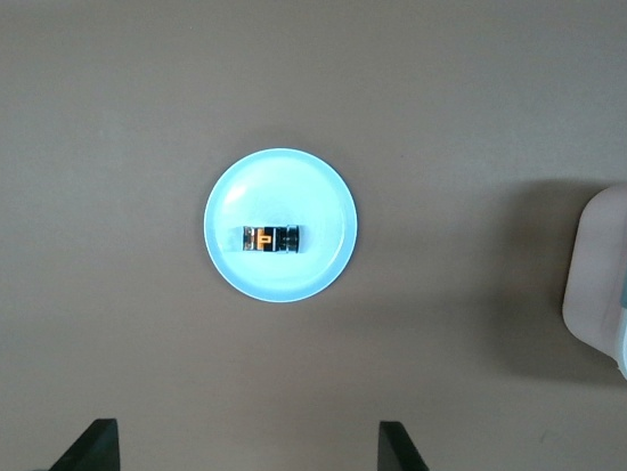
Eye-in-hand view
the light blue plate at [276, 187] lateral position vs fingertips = 0.010 meters right
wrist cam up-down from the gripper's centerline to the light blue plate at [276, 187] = 0.140 meters up
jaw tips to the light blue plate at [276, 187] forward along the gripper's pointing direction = 0.394 meters
